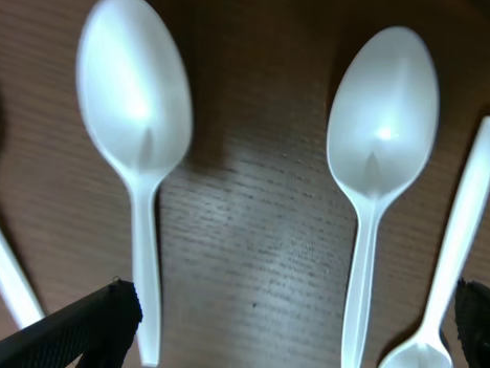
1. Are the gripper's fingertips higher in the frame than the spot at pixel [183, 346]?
Yes.
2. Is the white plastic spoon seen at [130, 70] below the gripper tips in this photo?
No.
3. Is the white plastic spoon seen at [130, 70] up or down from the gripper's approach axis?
For pointing at the white plastic spoon seen at [130, 70], the required vertical shift in the gripper's own frame is up.
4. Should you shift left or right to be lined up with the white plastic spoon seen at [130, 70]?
To reach the white plastic spoon seen at [130, 70], the hand has to go left.
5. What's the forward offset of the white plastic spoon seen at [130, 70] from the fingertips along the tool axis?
The fingertips would come level with the white plastic spoon seen at [130, 70] after a forward move of 1.8 in.
